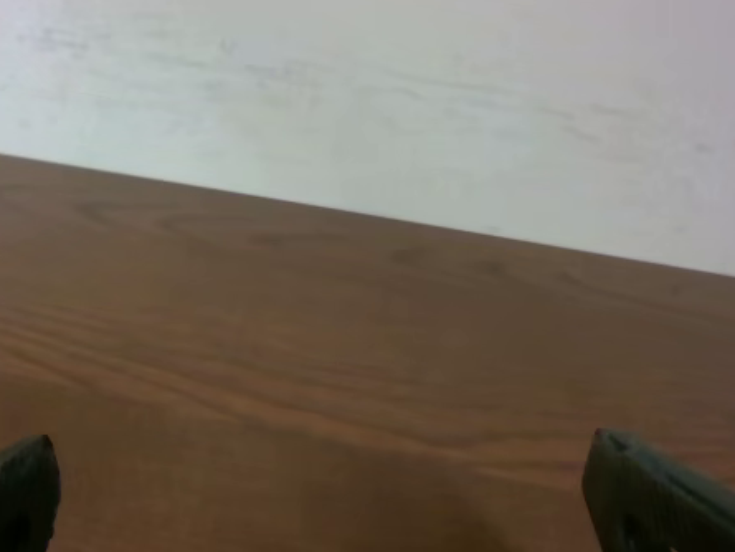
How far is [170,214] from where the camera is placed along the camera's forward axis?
54.0 cm

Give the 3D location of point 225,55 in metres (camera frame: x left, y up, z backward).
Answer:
(0.145, 0.225, -0.535)

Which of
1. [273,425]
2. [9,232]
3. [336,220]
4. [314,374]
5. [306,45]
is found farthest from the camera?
[336,220]

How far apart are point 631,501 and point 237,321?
1.140 feet

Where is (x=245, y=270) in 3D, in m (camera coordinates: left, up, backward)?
(0.109, 0.005, -0.470)

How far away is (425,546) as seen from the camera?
272 mm

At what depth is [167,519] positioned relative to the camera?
257mm

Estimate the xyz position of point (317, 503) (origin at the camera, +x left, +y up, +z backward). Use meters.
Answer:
(0.027, -0.120, -0.281)

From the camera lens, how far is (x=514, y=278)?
533mm

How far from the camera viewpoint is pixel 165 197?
1.882 ft

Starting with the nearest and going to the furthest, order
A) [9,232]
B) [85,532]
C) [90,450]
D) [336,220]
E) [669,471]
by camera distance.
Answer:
[669,471] → [85,532] → [90,450] → [9,232] → [336,220]

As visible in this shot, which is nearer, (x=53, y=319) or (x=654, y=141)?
(x=53, y=319)

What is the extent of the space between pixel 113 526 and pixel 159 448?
0.051m

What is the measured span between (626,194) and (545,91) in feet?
0.448

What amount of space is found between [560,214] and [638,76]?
14.3cm

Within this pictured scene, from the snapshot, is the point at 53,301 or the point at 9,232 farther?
the point at 9,232

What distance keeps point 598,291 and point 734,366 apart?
0.123m

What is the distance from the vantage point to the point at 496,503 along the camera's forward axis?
0.303 metres

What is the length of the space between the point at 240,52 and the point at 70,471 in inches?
16.67

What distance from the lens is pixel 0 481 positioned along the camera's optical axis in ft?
0.242

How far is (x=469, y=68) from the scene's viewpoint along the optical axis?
20.50 inches

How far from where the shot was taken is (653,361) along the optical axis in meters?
0.450

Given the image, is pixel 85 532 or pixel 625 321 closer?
pixel 85 532
